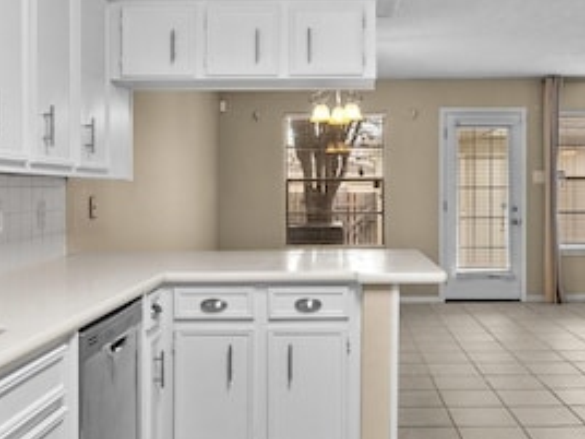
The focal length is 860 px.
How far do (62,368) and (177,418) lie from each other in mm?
1280

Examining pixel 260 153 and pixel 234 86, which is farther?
pixel 260 153

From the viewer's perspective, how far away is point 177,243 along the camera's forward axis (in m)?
6.08

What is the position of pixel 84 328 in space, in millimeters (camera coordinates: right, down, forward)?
(-562, 295, 2353)

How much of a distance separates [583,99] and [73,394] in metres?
8.56

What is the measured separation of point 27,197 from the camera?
3611 millimetres

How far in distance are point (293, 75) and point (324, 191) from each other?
18.9 feet

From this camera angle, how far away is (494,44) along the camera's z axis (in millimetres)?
7432

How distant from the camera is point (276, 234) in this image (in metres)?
9.60

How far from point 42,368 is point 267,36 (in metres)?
2.30

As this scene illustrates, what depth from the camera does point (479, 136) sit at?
9781 mm

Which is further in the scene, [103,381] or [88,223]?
[88,223]

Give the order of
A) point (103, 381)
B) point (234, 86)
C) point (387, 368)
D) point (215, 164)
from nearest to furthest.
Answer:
1. point (103, 381)
2. point (387, 368)
3. point (234, 86)
4. point (215, 164)

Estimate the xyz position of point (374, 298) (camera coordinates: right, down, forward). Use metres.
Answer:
(0.32, 0.31, 3.35)

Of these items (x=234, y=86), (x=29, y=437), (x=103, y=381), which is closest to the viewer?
(x=29, y=437)

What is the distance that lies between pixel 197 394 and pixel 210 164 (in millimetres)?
5308

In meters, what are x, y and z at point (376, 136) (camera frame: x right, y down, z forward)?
(0.96, -0.94, 9.72)

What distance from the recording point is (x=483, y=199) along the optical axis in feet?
32.2

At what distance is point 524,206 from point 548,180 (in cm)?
41

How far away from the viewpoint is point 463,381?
5.68m

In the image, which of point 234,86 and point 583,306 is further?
point 583,306

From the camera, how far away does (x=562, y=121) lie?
32.0 feet

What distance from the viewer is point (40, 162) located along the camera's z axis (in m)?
2.95
